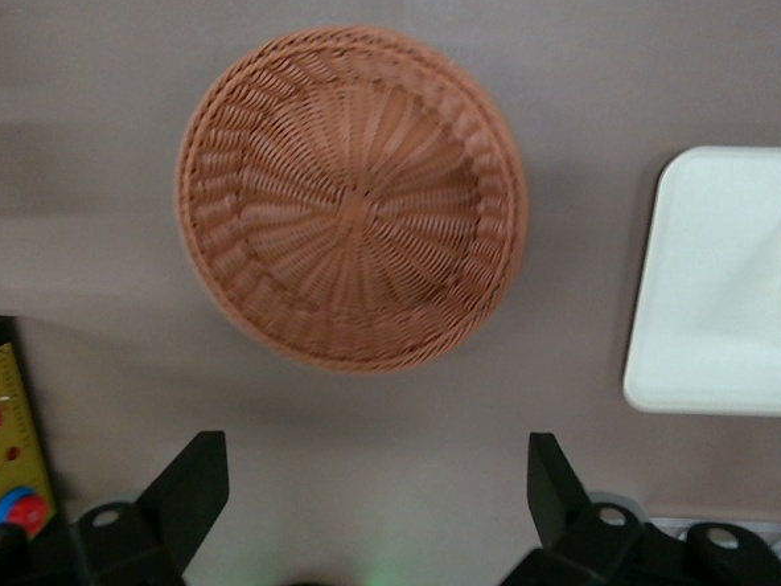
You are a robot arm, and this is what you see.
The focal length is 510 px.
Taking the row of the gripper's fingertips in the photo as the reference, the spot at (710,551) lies below it.
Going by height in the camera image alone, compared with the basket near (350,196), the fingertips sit lower.
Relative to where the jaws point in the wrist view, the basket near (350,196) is 7.2 centimeters up.
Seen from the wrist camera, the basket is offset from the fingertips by 4.8 centimeters to the left.
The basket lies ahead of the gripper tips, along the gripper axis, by 31.4 centimeters.
